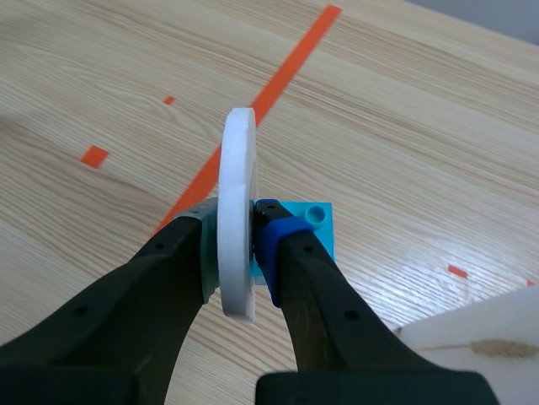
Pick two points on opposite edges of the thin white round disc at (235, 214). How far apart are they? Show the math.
True span ≈ 1.0 cm
Edges: (217, 214), (251, 215)
Span in the image = √((251 - 217)² + (215 - 214)²) = 34 px
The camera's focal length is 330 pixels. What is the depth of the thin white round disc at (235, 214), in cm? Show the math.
Depth = focal length · true span / span in the image = 330 · 1.0 / 34 = 9.7 cm
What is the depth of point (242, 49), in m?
0.374
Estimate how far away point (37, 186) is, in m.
0.282
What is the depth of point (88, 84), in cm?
33.7
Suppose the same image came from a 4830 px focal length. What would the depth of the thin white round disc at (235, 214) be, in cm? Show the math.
Depth = focal length · true span / span in the image = 4830 · 1.0 / 34 = 142.1 cm
